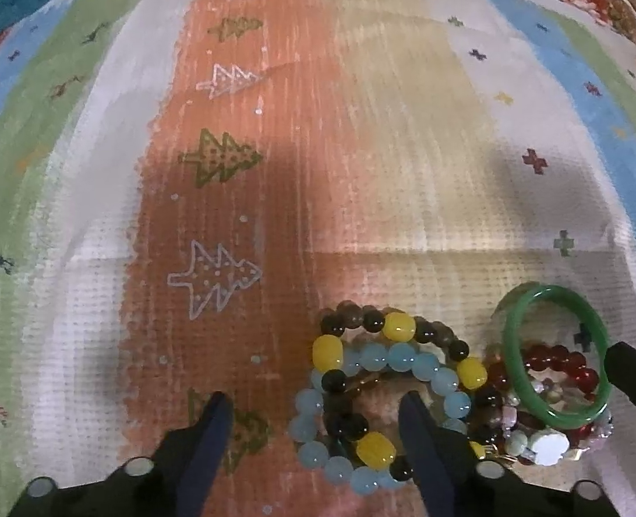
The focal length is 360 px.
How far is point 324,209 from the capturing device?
169 mm

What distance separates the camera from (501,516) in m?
0.05

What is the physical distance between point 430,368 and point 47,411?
172 mm

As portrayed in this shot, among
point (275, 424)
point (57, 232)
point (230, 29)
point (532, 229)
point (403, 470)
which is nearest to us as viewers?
point (403, 470)

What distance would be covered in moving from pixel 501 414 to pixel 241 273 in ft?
0.42

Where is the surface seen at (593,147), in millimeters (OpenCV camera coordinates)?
(214, -98, 211)

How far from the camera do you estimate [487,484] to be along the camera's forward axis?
6.3 centimetres

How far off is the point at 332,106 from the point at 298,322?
5.06 inches

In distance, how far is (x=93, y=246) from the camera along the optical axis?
0.15 meters

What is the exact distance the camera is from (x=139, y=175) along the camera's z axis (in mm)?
169

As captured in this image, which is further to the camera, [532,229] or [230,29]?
[230,29]

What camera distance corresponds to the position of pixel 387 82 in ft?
0.69

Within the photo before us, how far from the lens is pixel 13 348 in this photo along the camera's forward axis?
12.8cm

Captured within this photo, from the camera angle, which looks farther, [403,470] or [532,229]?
[532,229]

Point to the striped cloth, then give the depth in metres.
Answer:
(367, 159), 0.183 metres

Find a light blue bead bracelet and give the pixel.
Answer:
[390, 362]

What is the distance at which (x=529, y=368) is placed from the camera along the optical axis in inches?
5.69

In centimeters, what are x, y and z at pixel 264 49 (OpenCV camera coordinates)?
(-3.6, -14.7, 21.8)

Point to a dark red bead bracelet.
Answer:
(559,362)

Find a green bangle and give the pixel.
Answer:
(512, 358)

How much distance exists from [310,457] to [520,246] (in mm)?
148
